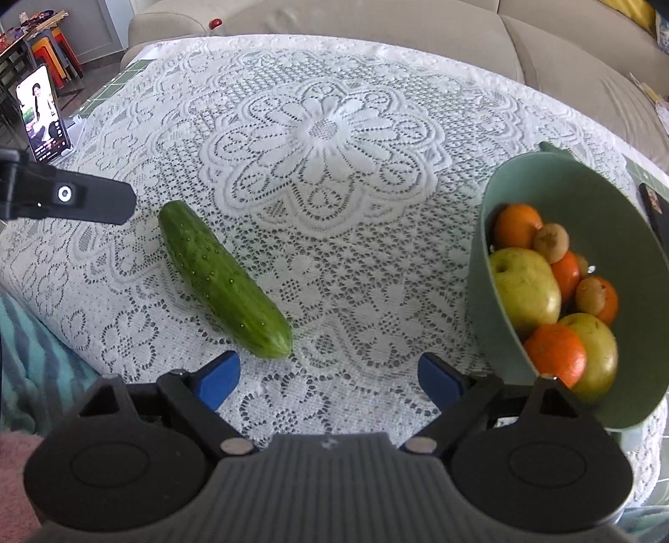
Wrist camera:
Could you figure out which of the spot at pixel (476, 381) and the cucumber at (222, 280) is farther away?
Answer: The cucumber at (222, 280).
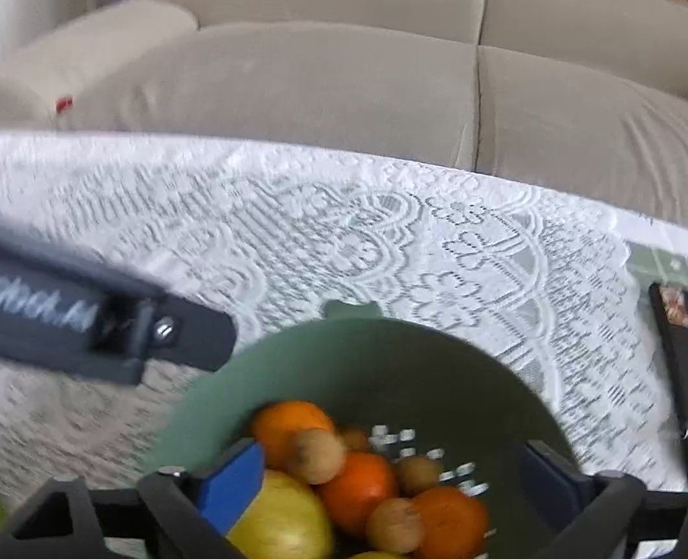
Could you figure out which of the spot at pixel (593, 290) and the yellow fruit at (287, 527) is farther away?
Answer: The spot at pixel (593, 290).
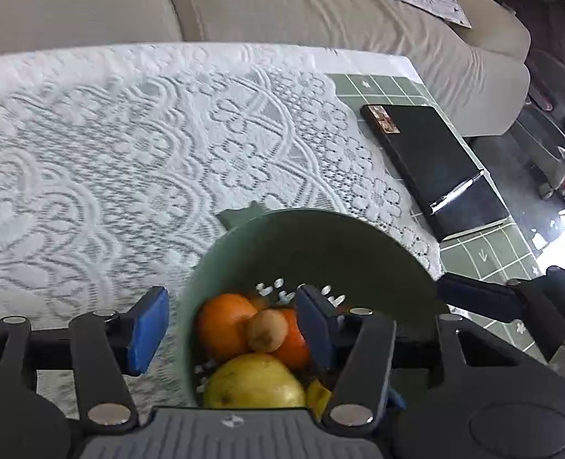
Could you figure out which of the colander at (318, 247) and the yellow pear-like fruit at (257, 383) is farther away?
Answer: The colander.
